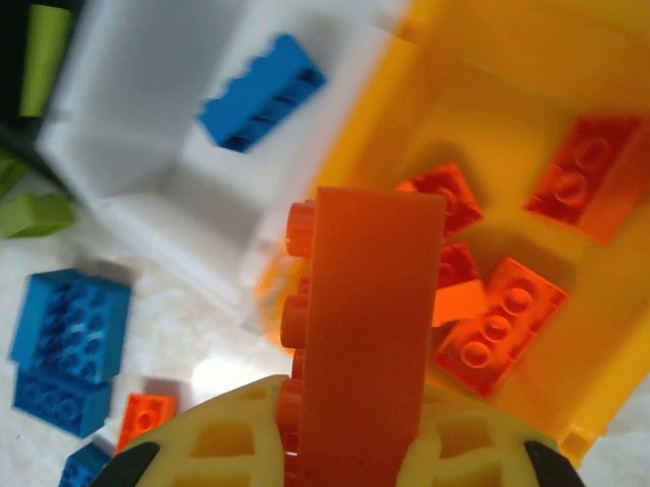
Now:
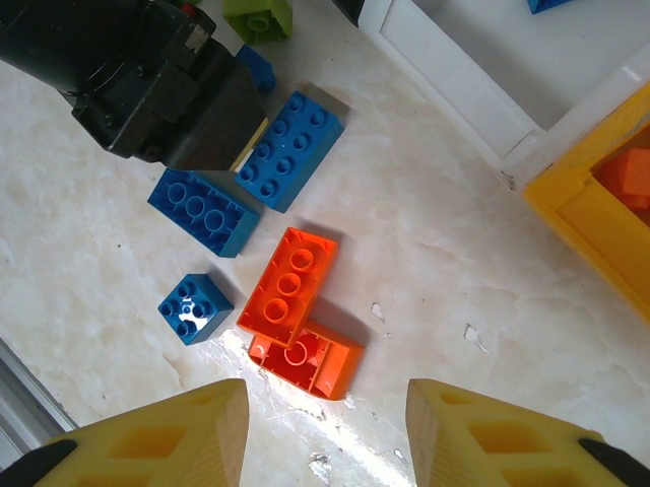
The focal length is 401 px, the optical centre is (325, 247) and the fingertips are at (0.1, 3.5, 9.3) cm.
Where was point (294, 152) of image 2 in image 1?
[95, 332]
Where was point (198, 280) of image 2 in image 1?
[84, 454]
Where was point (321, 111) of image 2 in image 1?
[97, 293]
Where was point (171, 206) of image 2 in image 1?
[32, 405]
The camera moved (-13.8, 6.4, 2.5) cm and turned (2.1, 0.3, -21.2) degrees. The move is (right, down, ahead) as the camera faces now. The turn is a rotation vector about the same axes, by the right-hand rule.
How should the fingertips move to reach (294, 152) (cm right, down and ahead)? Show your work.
Match in image 1: (95, 332)
Lens distortion: small
With the camera's turn undone = (95, 332) rotated by (-2.1, -0.3, 21.2) degrees = (73, 257)
Shift in x = 73 − 294 = -221 px
Pixels from centre = 73 − 325 = -252 px
Depth = (focal length × move right − pixels from centre × move ahead) ÷ shift = (401 × (-13.8) − (-252) × 2.5) ÷ (-221) = (-5533.8 − (-630)) ÷ (-221) = -4903.8 ÷ (-221) = 22.2 cm
Right of the camera = (x − centre x) × depth ÷ focal length = (294 − 325) × 22.2 ÷ 401 = -1.7 cm
Down from the camera = (y − centre y) × depth ÷ focal length = (152 − 247) × 22.2 ÷ 401 = -5.3 cm
From the fingertips = (right, down, depth) − fingertips = (-1.7, -5.3, 22.2) − (0.1, 3.5, 9.3) = (-1.8, -8.8, 12.9) cm
Is that point where the fingertips would close? no
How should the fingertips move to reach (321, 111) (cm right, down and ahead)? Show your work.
Match in image 1: (97, 293)
Lens distortion: small
With the camera's turn undone = (97, 293) rotated by (-2.1, -0.3, 21.2) degrees = (90, 221)
Shift in x = 90 − 321 = -231 px
Pixels from centre = 90 − 325 = -235 px
Depth = (focal length × move right − pixels from centre × move ahead) ÷ shift = (401 × (-13.8) − (-235) × 2.5) ÷ (-231) = (-5533.8 − (-587.5)) ÷ (-231) = -4946.3 ÷ (-231) = 21.4 cm
Right of the camera = (x − centre x) × depth ÷ focal length = (321 − 325) × 21.4 ÷ 401 = -0.2 cm
Down from the camera = (y − centre y) × depth ÷ focal length = (111 − 247) × 21.4 ÷ 401 = -7.3 cm
From the fingertips = (right, down, depth) − fingertips = (-0.2, -7.3, 21.4) − (0.1, 3.5, 9.3) = (-0.3, -10.8, 12.1) cm
Is that point where the fingertips would close? no
